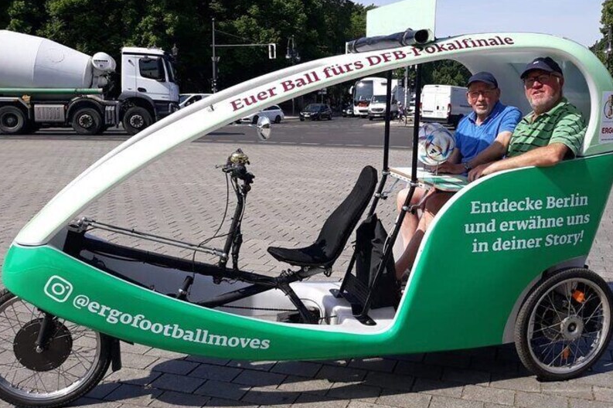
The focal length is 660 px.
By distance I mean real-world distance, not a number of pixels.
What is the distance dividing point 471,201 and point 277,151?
1451 cm

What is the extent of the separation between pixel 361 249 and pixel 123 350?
1.59 metres

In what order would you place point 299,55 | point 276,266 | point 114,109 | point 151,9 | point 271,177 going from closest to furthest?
point 276,266, point 271,177, point 114,109, point 151,9, point 299,55

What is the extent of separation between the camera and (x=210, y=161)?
48.4 ft

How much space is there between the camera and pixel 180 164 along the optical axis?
14051 mm

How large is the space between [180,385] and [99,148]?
593 inches

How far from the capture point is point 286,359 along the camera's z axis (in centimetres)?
333

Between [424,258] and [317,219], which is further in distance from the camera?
[317,219]

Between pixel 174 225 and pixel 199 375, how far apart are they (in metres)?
4.15

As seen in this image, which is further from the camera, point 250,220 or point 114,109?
point 114,109

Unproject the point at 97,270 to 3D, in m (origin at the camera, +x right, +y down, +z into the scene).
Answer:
(-0.97, 0.31, 3.06)

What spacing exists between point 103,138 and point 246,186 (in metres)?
19.3

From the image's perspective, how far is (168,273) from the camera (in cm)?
368

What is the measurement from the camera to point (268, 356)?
3.28 meters

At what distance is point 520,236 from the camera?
352 cm

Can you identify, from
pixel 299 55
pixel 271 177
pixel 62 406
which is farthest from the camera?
pixel 299 55

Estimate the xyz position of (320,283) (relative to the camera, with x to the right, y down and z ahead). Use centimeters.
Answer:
(9, 51, 421)

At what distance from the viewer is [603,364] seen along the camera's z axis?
3.98 meters

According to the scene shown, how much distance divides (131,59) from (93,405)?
70.9 ft

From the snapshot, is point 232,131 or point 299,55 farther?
point 299,55

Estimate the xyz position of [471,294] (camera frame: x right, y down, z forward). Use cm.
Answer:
(87, 48, 350)

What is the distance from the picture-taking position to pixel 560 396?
3.55 metres

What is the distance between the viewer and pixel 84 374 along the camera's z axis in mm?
3386
